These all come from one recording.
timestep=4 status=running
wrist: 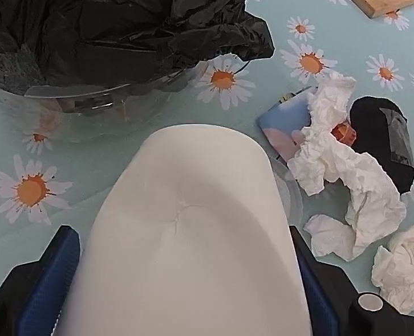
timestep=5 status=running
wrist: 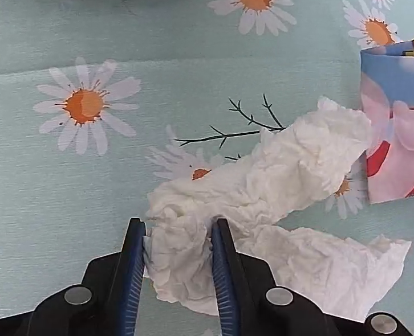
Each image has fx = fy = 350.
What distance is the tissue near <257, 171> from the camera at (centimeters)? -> 13.4 cm
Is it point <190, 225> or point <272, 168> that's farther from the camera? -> point <272, 168>
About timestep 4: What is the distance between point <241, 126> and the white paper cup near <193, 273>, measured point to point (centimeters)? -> 24.1 cm
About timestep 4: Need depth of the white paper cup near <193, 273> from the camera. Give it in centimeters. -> 8.6 cm
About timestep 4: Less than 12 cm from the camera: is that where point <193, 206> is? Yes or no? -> yes
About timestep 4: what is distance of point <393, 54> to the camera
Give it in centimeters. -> 38.9 cm
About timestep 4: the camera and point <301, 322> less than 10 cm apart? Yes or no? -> yes
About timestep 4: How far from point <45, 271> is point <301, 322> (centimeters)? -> 6.8 cm
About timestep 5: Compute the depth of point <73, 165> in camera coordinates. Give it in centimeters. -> 15.9 cm
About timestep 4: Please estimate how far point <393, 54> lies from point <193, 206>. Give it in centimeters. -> 41.0 cm
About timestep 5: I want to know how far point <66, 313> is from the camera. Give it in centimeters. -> 7.1 cm
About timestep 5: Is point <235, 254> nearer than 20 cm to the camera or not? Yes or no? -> yes
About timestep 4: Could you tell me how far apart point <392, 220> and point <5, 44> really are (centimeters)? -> 30.1 cm
